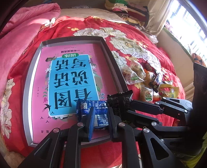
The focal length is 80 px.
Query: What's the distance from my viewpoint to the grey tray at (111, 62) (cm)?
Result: roughly 21.4 cm
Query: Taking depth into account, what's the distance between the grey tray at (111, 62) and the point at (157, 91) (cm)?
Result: roughly 16.4 cm
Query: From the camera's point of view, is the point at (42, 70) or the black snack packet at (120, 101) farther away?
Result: the point at (42, 70)
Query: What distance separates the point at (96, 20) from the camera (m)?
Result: roughly 0.408 m
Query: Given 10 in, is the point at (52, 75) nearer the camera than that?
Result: yes
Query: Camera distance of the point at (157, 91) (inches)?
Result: roughly 7.8 in
